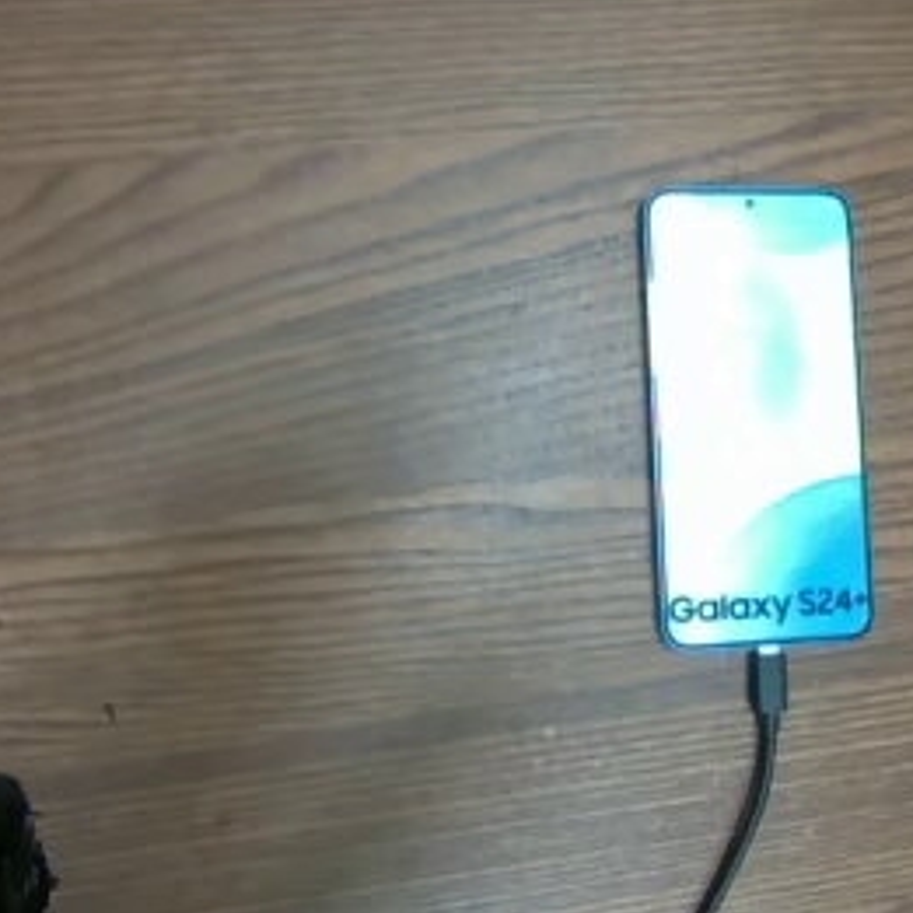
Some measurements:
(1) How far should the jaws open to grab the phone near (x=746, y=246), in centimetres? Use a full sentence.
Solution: The width across the phone near (x=746, y=246) works out to 7.4 centimeters.
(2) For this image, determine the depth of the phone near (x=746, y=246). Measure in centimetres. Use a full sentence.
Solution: Seen from the camera, the phone near (x=746, y=246) lies at a depth of 40.2 centimeters.
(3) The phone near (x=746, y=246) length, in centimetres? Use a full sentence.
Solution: The actual length of the phone near (x=746, y=246) is close to 15.8 centimeters.
